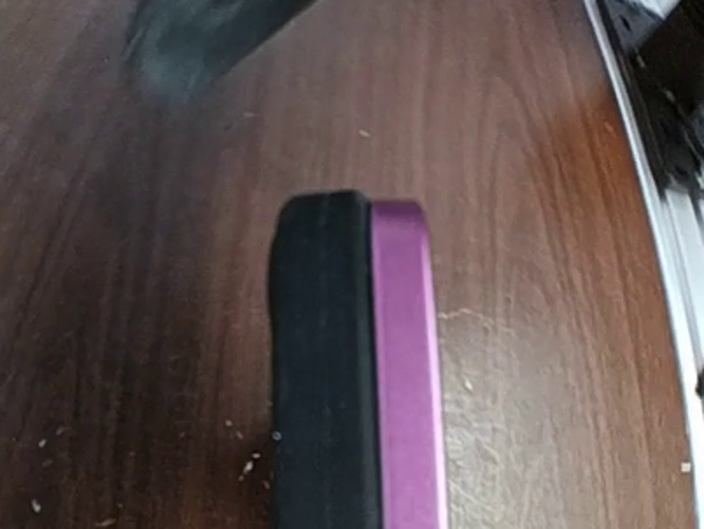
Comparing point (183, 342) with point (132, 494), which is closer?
point (132, 494)

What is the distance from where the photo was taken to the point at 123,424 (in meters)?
0.188

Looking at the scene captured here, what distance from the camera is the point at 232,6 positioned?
0.325ft

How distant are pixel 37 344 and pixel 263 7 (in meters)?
0.152

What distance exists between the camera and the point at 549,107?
32.5cm

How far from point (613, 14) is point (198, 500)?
16.76 inches

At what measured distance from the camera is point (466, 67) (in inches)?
12.67

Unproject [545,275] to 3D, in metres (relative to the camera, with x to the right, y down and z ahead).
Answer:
(0.090, 0.005, 0.265)

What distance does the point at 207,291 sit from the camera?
0.721 ft

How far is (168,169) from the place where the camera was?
0.241 metres

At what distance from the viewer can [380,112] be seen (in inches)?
11.26

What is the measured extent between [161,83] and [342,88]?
20.4 cm

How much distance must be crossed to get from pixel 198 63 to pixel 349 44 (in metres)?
0.225

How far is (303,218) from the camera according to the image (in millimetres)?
75

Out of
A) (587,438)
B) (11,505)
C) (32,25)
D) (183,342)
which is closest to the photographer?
(11,505)

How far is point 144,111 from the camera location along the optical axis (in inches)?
9.88

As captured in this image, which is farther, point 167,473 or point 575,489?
point 575,489

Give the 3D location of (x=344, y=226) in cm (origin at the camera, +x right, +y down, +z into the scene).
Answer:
(-0.1, -0.5, 7.4)

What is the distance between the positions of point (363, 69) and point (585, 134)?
137 mm

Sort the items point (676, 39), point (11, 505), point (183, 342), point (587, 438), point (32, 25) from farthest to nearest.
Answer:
point (676, 39) > point (32, 25) > point (587, 438) > point (183, 342) > point (11, 505)

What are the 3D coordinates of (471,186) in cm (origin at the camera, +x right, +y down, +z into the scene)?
(5.8, -3.8, 27.9)

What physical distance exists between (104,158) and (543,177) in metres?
0.215

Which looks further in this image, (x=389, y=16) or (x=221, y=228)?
(x=389, y=16)
